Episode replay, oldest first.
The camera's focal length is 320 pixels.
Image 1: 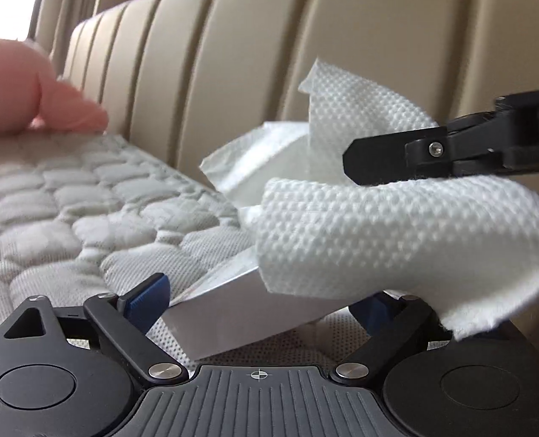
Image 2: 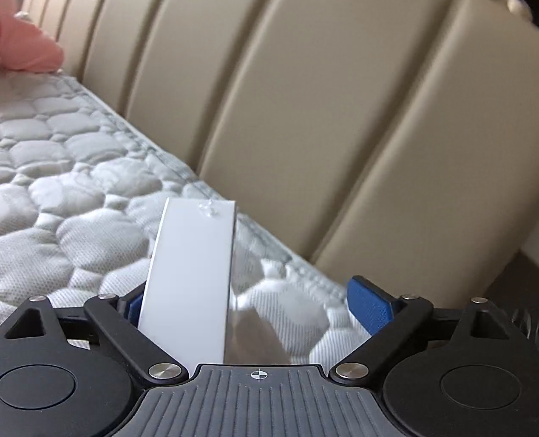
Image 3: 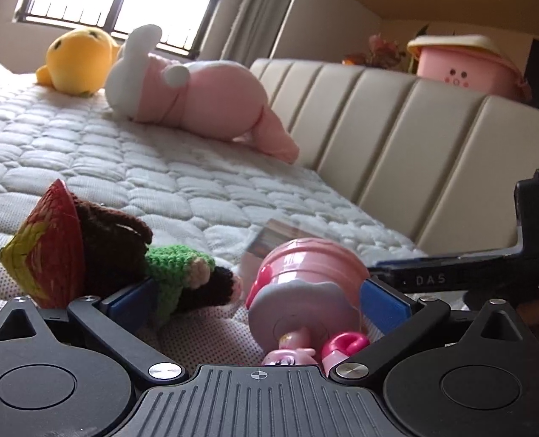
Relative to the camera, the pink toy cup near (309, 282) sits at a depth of 16.2 cm.
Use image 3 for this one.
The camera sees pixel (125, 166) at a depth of 39.6 cm.
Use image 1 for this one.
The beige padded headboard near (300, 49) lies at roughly 31.8 cm from the camera.
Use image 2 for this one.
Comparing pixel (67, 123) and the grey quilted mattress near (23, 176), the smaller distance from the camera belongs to the grey quilted mattress near (23, 176).
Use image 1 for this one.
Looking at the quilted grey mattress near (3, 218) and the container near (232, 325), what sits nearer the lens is the container.
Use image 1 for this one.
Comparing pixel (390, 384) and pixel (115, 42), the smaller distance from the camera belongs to pixel (390, 384).
